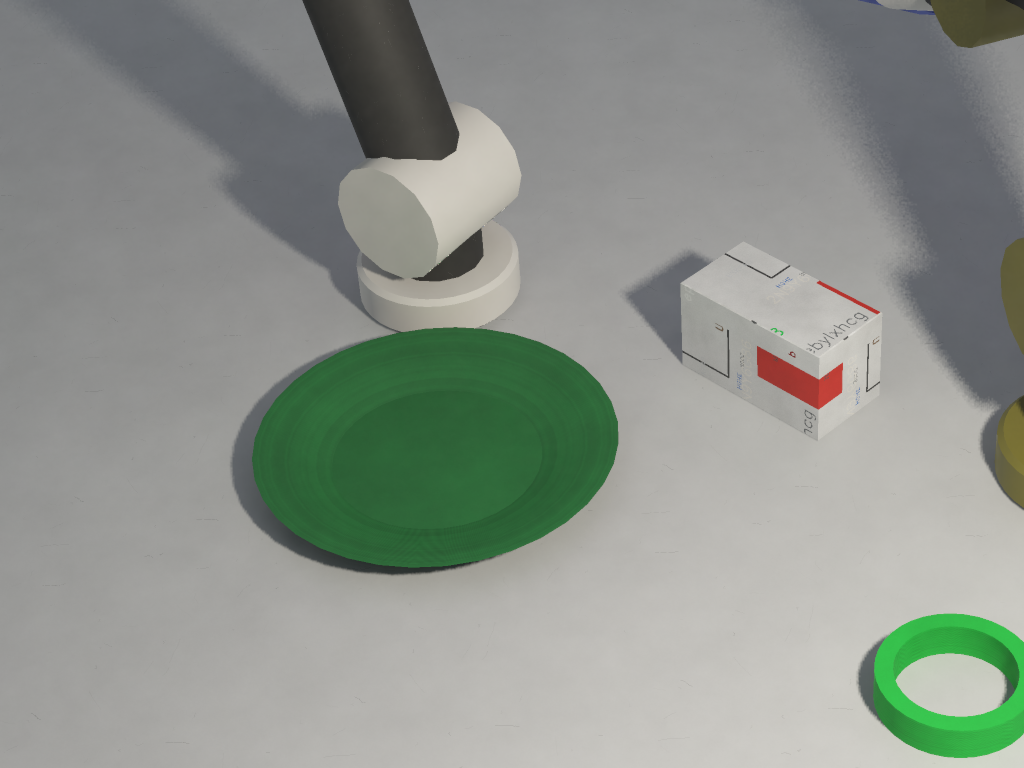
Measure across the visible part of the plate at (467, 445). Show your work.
Actual span ~ 25.5 cm
Edges: (252, 458), (617, 436)
Span in the image = sqrt((617 - 252)**2 + (458 - 436)**2) = 366 px
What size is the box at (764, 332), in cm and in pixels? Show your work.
Actual span ~ 15.6 cm
Edges: (681, 289), (878, 391)
Span in the image = sqrt((878 - 681)**2 + (391 - 289)**2) = 222 px
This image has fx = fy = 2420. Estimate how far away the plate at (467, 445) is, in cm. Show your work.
Distance = focal length * actual span / span in the image = 2420 * 25.5 / 366 = 168.6 cm
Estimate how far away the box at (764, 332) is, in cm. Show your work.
Distance = focal length * actual span / span in the image = 2420 * 15.6 / 222 = 170.1 cm
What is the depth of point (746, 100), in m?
2.028
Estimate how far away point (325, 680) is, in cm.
153.8
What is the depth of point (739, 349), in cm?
170.0
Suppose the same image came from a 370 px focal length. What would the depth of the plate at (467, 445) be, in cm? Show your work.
Distance = focal length * actual span / span in the image = 370 * 25.5 / 366 = 25.8 cm
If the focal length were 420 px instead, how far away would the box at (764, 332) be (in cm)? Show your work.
Distance = focal length * actual span / span in the image = 420 * 15.6 / 222 = 29.5 cm
